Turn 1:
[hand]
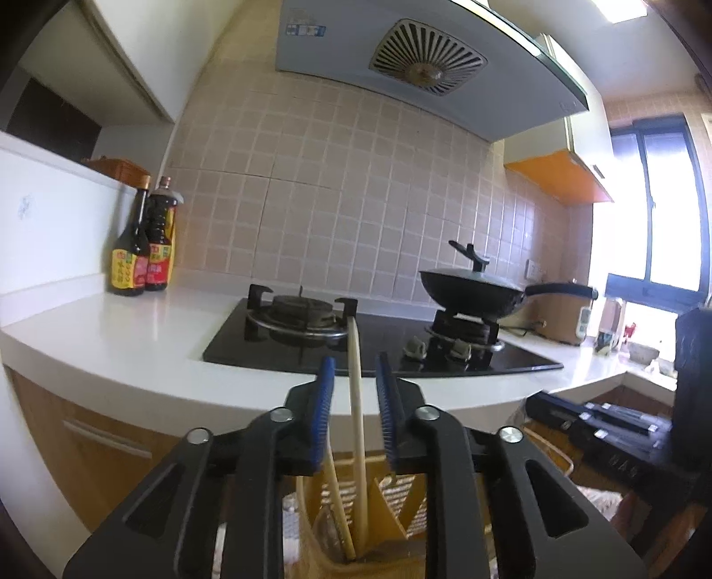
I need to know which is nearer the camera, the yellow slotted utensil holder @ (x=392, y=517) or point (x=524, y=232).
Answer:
yellow slotted utensil holder @ (x=392, y=517)
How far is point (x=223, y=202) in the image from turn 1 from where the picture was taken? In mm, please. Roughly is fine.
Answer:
704
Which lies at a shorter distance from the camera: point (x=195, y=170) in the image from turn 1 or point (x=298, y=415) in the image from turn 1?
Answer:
point (x=298, y=415) in the image from turn 1
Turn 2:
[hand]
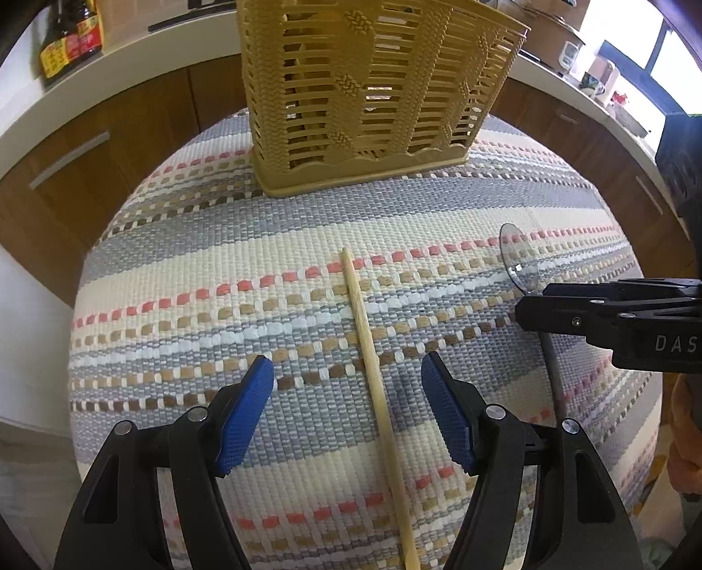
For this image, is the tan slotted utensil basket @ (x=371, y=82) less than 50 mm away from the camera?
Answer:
No.
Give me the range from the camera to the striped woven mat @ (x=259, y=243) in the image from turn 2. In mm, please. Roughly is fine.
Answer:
158
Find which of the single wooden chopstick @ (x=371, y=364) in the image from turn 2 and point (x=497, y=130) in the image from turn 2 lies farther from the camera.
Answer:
point (x=497, y=130) in the image from turn 2
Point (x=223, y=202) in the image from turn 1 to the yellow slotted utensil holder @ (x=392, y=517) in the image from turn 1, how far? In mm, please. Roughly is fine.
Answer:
819
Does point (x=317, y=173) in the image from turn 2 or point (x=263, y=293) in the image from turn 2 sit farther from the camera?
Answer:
point (x=317, y=173) in the image from turn 2
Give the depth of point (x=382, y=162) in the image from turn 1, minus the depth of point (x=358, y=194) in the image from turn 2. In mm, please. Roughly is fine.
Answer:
634
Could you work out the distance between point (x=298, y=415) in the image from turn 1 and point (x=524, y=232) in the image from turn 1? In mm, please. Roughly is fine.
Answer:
1268
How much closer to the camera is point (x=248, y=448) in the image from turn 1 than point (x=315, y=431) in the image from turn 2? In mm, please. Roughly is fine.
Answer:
53
